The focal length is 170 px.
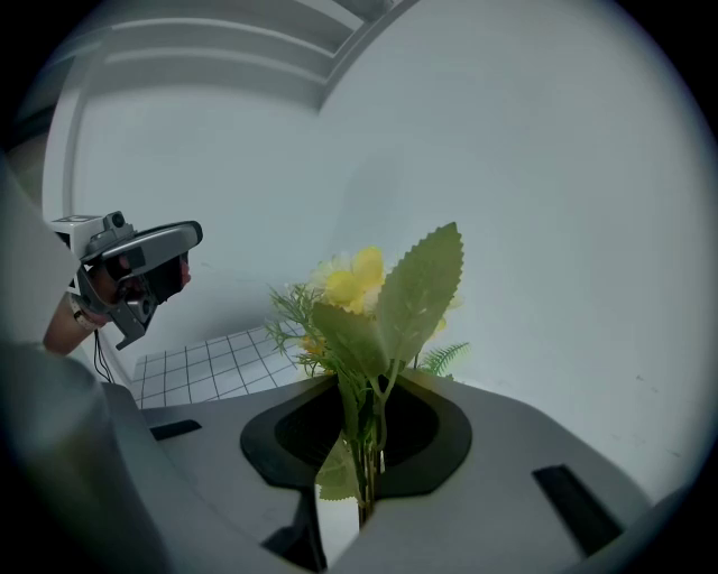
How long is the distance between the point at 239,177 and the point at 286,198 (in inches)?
7.94

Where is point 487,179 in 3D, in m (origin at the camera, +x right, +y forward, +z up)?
(0.196, 0.201, 0.166)

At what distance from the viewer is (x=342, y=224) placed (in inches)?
19.29

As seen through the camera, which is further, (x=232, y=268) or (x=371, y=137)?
(x=232, y=268)

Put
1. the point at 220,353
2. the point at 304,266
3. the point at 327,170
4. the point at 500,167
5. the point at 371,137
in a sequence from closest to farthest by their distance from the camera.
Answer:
the point at 500,167, the point at 371,137, the point at 220,353, the point at 327,170, the point at 304,266

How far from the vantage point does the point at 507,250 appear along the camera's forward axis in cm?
20.2

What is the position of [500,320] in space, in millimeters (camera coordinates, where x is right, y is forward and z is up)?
(219, 219, -53)

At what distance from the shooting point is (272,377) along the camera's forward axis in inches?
15.48

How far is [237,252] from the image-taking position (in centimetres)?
57.3

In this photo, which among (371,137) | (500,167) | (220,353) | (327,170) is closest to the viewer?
(500,167)

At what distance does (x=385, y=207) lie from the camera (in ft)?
1.189

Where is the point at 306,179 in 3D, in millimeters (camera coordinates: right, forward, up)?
(-233, 638, 457)

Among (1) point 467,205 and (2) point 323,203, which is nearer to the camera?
(1) point 467,205

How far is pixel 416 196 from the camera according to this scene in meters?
0.301

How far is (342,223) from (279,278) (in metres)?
0.426

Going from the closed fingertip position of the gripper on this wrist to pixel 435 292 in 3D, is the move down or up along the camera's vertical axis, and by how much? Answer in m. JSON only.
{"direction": "up", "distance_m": 0.050}

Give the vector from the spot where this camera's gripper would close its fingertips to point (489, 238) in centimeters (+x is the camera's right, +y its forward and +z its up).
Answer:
(20.4, 11.2, 12.7)

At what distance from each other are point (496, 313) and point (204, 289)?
88.3 cm

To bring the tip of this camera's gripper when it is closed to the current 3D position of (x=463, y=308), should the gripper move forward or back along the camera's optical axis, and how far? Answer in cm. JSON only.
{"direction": "forward", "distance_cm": 15.8}

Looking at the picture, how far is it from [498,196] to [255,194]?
0.730m

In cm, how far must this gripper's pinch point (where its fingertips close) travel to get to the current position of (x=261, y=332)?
59.1

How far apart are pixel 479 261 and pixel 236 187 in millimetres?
760

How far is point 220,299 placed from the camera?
22.82 inches

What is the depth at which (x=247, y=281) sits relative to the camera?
63.6cm

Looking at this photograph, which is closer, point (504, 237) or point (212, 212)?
point (504, 237)

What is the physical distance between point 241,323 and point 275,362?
1.236 feet

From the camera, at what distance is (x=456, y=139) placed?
0.712 feet
